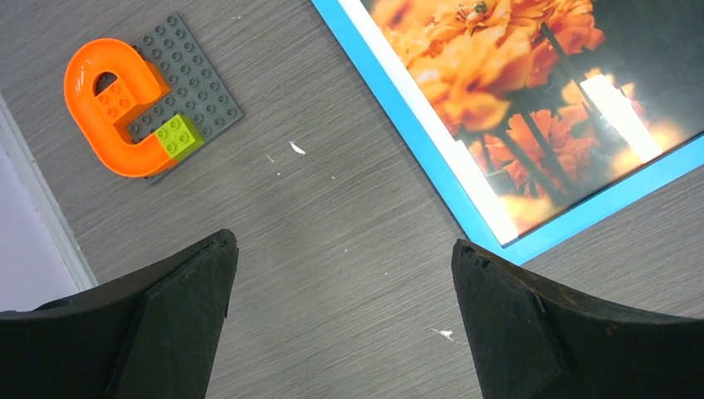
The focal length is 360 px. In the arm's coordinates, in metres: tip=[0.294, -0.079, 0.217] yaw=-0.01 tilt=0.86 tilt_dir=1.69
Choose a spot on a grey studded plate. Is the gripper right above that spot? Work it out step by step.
Grey studded plate: pixel (199, 92)
Spot straight below the gripper: (377, 214)
Error right in the image ≈ -0.177 m
Error up in the image ≈ 0.120 m
Image right, in the arm's axes = (cos(yaw), sin(yaw)) = (cos(-0.01), sin(-0.01)) = (1.000, -0.010)
Image up, in the arm's axes = (-sin(yaw), cos(yaw)) = (0.010, 1.000)
Move = error right × image right + error up × image up = -0.177 × (1.000, -0.010) + 0.120 × (0.010, 1.000) = (-0.176, 0.122) m
New position = tip + move = (0.294, -0.079) + (-0.176, 0.122) = (0.118, 0.043) m
Distance to move = √((-0.176)² + 0.122²) = 0.214 m
Lined up (within 0.02 m)? 0.214 ≥ 0.02, so no
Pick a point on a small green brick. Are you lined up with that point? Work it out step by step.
Small green brick: pixel (178, 137)
Spot straight below the gripper: (377, 214)
Error right in the image ≈ -0.187 m
Error up in the image ≈ 0.073 m
Image right, in the arm's axes = (cos(yaw), sin(yaw)) = (cos(-0.01), sin(-0.01)) = (1.000, -0.010)
Image up, in the arm's axes = (-sin(yaw), cos(yaw)) = (0.010, 1.000)
Move = error right × image right + error up × image up = -0.187 × (1.000, -0.010) + 0.073 × (0.010, 1.000) = (-0.186, 0.075) m
New position = tip + move = (0.294, -0.079) + (-0.186, 0.075) = (0.108, -0.004) m
Distance to move = √((-0.186)² + 0.075²) = 0.201 m
Lined up (within 0.02 m)? 0.201 ≥ 0.02, so no
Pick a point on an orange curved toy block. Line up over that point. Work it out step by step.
Orange curved toy block: pixel (112, 103)
Spot straight below the gripper: (377, 214)
Error right in the image ≈ -0.259 m
Error up in the image ≈ 0.108 m
Image right, in the arm's axes = (cos(yaw), sin(yaw)) = (cos(-0.01), sin(-0.01)) = (1.000, -0.010)
Image up, in the arm's axes = (-sin(yaw), cos(yaw)) = (0.010, 1.000)
Move = error right × image right + error up × image up = -0.259 × (1.000, -0.010) + 0.108 × (0.010, 1.000) = (-0.258, 0.111) m
New position = tip + move = (0.294, -0.079) + (-0.258, 0.111) = (0.036, 0.032) m
Distance to move = √((-0.258)² + 0.111²) = 0.281 m
Lined up already (within 0.02 m)? 0.281 ≥ 0.02, so no
